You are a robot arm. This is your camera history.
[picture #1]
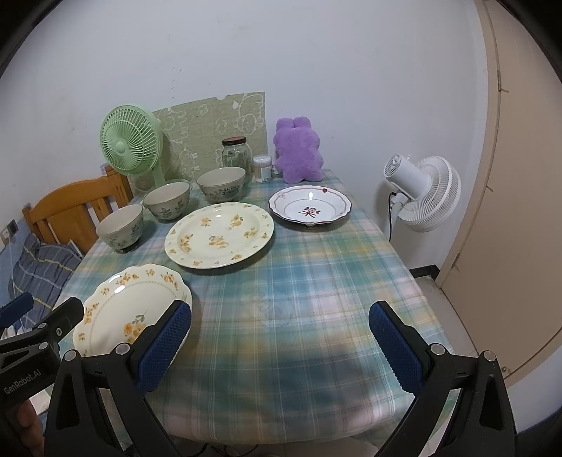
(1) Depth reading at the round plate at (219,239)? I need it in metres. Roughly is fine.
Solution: 0.41
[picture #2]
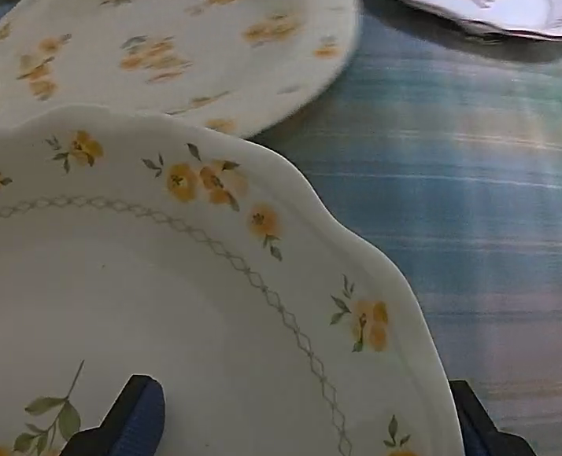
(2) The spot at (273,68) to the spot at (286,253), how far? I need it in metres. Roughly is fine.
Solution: 0.11
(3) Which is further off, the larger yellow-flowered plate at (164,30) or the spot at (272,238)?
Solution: larger yellow-flowered plate at (164,30)
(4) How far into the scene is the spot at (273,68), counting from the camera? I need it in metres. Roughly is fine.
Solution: 0.20
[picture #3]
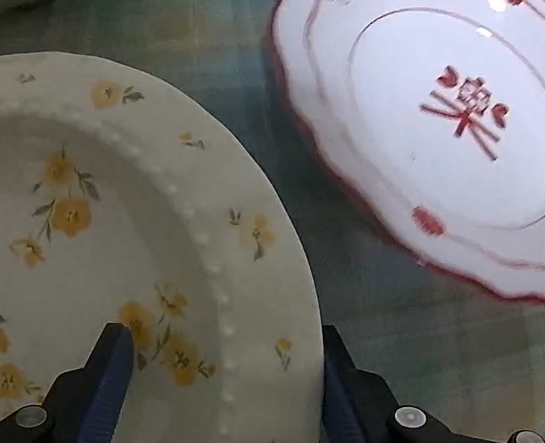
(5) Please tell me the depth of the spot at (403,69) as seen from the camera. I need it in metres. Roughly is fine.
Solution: 0.17
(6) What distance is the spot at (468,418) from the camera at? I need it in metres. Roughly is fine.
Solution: 0.13
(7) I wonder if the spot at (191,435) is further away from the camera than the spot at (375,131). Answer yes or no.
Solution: No.
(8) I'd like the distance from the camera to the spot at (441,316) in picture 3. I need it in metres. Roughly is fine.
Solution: 0.14
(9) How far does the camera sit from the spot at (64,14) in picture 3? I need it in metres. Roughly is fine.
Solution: 0.17
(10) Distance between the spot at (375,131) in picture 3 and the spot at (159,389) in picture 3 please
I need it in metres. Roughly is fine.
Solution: 0.12
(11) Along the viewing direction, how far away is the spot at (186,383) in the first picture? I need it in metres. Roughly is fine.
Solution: 0.19
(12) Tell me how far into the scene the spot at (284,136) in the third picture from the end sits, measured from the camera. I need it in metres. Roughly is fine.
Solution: 0.59
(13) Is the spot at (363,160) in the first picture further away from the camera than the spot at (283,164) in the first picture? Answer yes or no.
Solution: Yes.
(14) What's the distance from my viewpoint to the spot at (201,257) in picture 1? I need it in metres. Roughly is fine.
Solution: 0.36
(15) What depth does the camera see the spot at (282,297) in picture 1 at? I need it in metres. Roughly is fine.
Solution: 0.30
